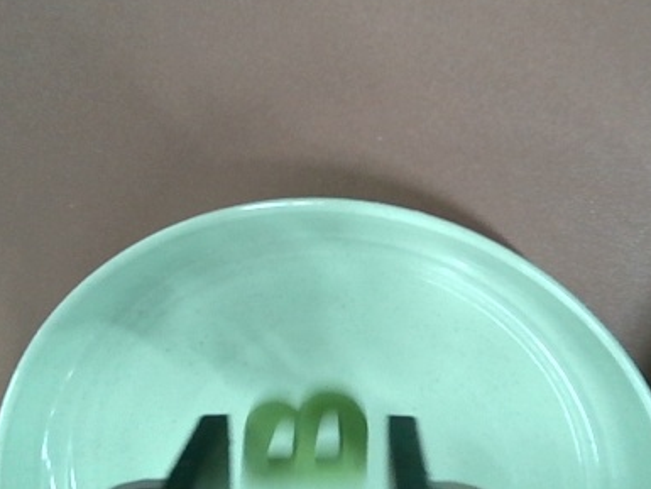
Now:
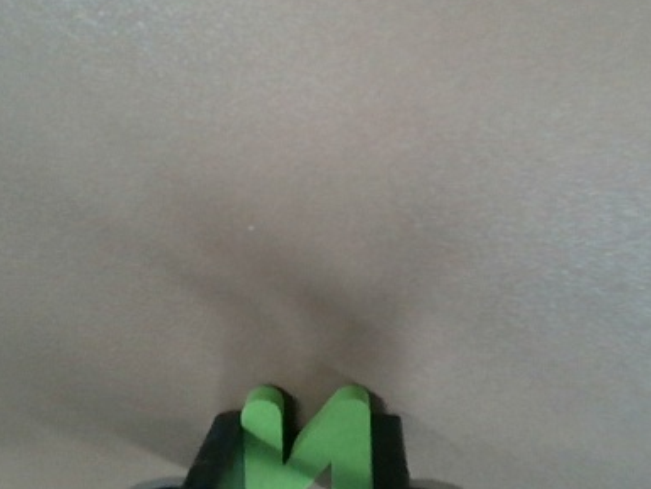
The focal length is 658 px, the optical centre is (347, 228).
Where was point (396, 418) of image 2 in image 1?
on the gripper
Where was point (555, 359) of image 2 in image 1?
out of view
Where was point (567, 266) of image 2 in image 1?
out of view
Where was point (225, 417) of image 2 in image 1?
on the gripper
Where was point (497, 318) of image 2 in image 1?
out of view
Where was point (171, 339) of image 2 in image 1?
out of view
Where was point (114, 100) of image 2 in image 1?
out of view
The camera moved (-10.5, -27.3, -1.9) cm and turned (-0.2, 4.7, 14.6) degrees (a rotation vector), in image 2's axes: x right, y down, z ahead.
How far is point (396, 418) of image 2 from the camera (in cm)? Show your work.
Match in image 1: it moves with the camera, so can't triangulate
Depth: about 15.8 cm
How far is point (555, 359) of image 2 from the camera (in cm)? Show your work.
Match in image 1: out of view, so can't triangulate
Depth: about 16.0 cm
